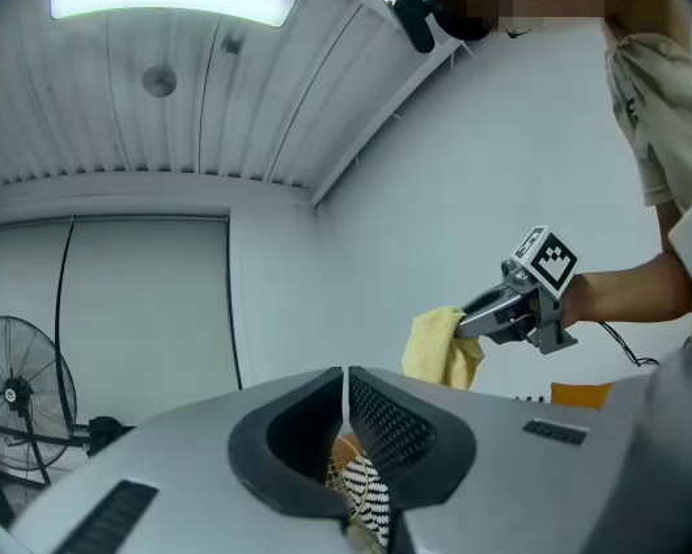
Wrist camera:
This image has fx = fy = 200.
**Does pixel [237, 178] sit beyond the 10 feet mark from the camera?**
No

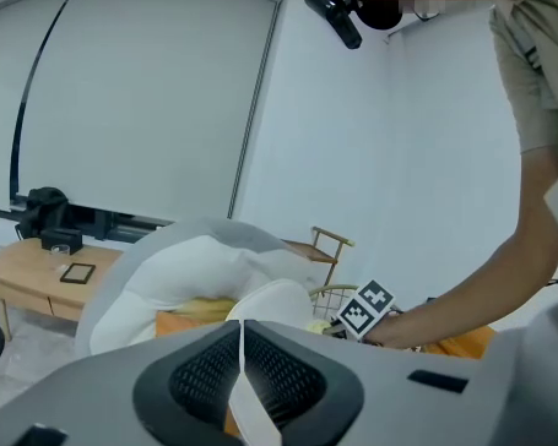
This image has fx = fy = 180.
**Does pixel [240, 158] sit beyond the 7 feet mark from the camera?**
No

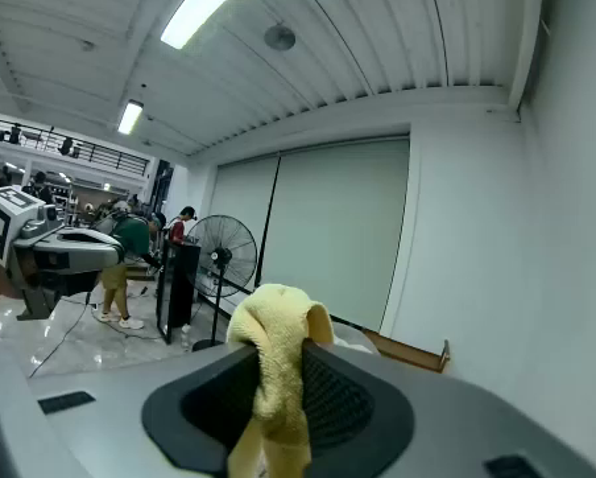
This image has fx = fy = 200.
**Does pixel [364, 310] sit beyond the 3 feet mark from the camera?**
Yes

